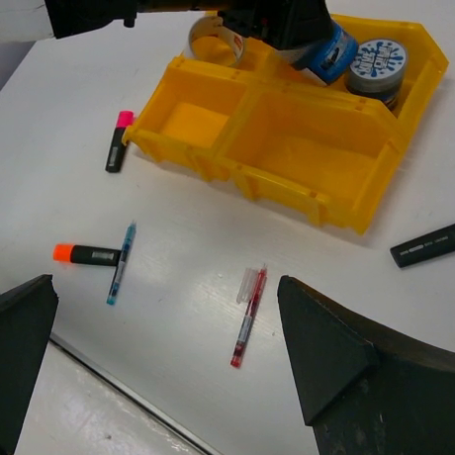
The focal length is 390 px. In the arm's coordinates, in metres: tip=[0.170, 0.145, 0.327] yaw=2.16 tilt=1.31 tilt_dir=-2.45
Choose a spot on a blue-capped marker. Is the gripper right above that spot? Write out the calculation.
Blue-capped marker: pixel (440, 240)
Going straight down, the gripper lands at: (280, 365)
Offset right in the picture ≈ 0.175 m
Offset up in the picture ≈ 0.115 m
Picture right, in the arm's axes = (cos(yaw), sin(yaw)) = (cos(2.16), sin(2.16)) = (-0.556, 0.831)
Picture up, in the arm's axes = (-sin(yaw), cos(yaw)) = (-0.831, -0.556)
Move = offset right * picture right + offset up * picture up = 0.175 * (-0.556, 0.831) + 0.115 * (-0.831, -0.556) = (-0.193, 0.081) m
New position = tip + move = (0.170, 0.145) + (-0.193, 0.081) = (-0.023, 0.226) m
Length of the move = sqrt((-0.193)^2 + 0.081^2) = 0.209 m
Lined up (within 0.02 m)? 0.209 >= 0.02, so no
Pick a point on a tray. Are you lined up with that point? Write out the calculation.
Tray: pixel (291, 149)
Going straight down, the gripper lands at: (280, 365)
Offset right in the picture ≈ 0.040 m
Offset up in the picture ≈ 0.267 m
Picture right, in the arm's axes = (cos(yaw), sin(yaw)) = (cos(2.16), sin(2.16)) = (-0.556, 0.831)
Picture up, in the arm's axes = (-sin(yaw), cos(yaw)) = (-0.831, -0.556)
Move = offset right * picture right + offset up * picture up = 0.040 * (-0.556, 0.831) + 0.267 * (-0.831, -0.556) = (-0.244, -0.115) m
New position = tip + move = (0.170, 0.145) + (-0.244, -0.115) = (-0.074, 0.030) m
Length of the move = sqrt((-0.244)^2 + (-0.115)^2) = 0.270 m
Lined up (within 0.02 m)? 0.270 >= 0.02, so no
